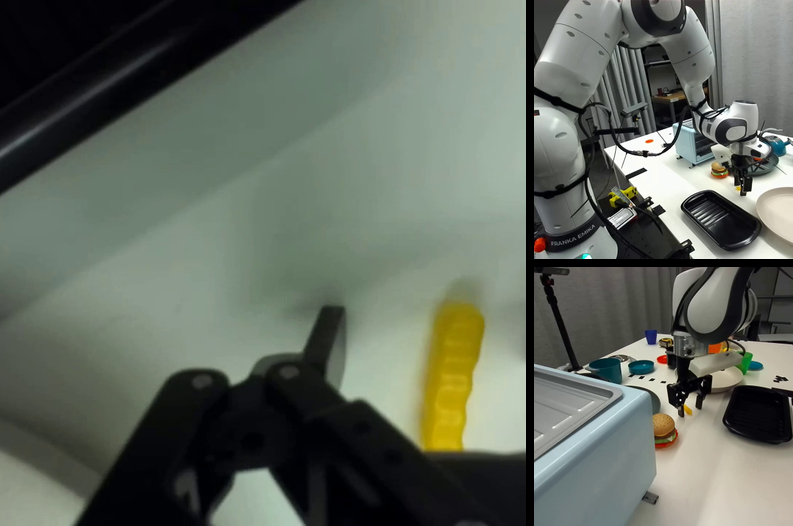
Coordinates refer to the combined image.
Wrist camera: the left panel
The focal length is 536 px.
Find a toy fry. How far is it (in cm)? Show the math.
Position in the image: (453, 372)
Edge pixels: (426, 373), (472, 381)
Size in pixels = sqrt((472 - 426)^2 + (381 - 373)^2) = 47 px
Physical size ≈ 1.4 cm
Depth = focal length * physical size / size in pixels = 536 * 1.4 / 47 = 16.0 cm
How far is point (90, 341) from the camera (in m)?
0.164
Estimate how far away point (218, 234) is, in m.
0.156
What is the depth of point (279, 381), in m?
0.118
